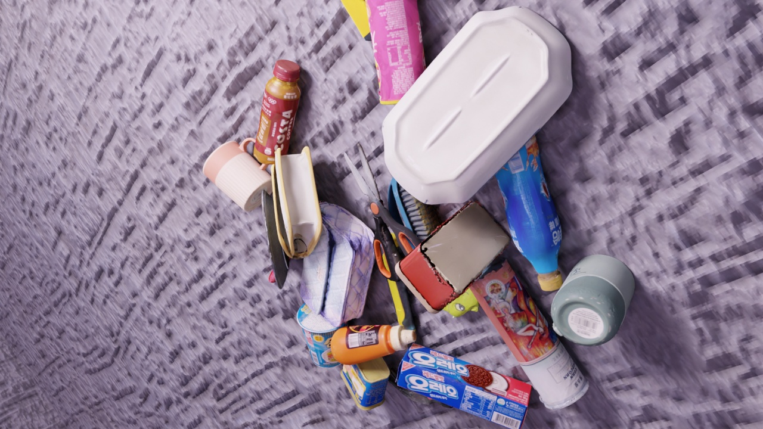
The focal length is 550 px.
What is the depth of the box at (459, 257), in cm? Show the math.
Edges: (413, 294), (495, 219)
True size parallel to the image plane ~ 15.0 cm
Size in the image = sqrt((495 - 413)**2 + (294 - 219)**2) = 111 px
Distance = focal length * true size / size in the image = 550 * 15.0 / 111 = 74.3 cm
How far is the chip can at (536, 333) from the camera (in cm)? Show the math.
Edges: (484, 272), (572, 404)
True size parallel to the image plane ~ 22.8 cm
Size in the image = sqrt((572 - 484)**2 + (404 - 272)**2) = 159 px
Distance = focal length * true size / size in the image = 550 * 22.8 / 159 = 78.9 cm
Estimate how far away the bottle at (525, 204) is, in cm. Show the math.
Edges: (515, 154), (554, 291)
True size parallel to the image plane ~ 18.8 cm
Size in the image = sqrt((554 - 515)**2 + (291 - 154)**2) = 142 px
Distance = focal length * true size / size in the image = 550 * 18.8 / 142 = 72.8 cm
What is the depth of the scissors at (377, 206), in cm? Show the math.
Edges: (359, 142), (396, 266)
True size parallel to the image plane ~ 19.5 cm
Size in the image = sqrt((396 - 359)**2 + (266 - 142)**2) = 129 px
Distance = focal length * true size / size in the image = 550 * 19.5 / 129 = 83.1 cm
